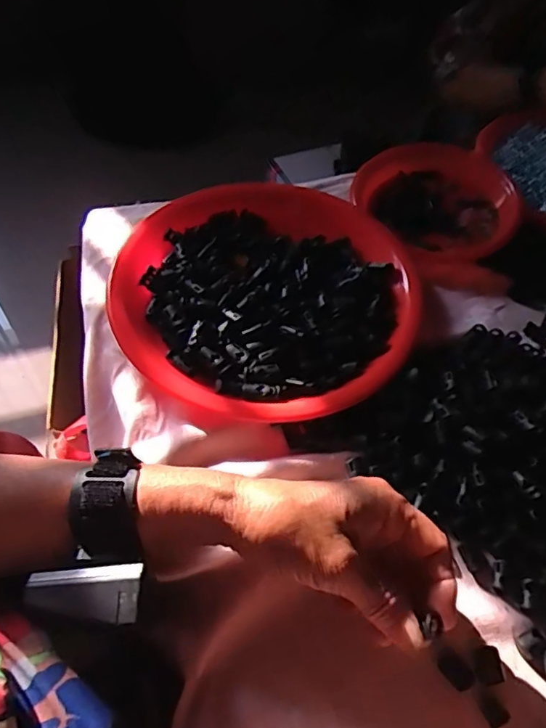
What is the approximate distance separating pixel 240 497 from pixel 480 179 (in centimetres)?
44.7

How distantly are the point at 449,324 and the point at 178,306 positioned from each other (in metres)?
0.23

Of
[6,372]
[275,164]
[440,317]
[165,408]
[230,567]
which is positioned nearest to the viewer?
[230,567]

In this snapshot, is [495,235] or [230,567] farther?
[495,235]

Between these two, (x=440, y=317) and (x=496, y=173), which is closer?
(x=440, y=317)

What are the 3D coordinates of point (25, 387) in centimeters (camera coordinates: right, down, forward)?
(-44.8, 4.2, 98.3)

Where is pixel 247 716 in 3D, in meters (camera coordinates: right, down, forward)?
(-0.014, 0.194, 0.298)

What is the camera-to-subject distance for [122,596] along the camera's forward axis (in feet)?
0.93

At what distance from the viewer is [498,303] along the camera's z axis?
48.5cm

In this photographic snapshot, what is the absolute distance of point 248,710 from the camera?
29.9cm

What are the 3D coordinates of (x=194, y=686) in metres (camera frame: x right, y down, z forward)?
(-0.044, 0.180, 0.303)

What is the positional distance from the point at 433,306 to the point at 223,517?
0.28 metres

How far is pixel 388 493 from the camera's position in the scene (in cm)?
30.1

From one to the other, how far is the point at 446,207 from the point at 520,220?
7.5 cm

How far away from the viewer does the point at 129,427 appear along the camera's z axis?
0.40 metres

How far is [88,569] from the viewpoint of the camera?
0.969 ft

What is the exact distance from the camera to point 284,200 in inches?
20.33

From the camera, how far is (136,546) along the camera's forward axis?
30.6cm

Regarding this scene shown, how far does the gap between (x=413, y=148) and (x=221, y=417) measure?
0.37 metres

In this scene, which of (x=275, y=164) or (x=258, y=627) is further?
(x=275, y=164)

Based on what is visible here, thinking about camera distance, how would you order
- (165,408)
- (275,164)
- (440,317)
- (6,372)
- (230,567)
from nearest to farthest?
1. (230,567)
2. (165,408)
3. (440,317)
4. (275,164)
5. (6,372)

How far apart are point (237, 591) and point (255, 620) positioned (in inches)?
0.76

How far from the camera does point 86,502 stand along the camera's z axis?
296mm
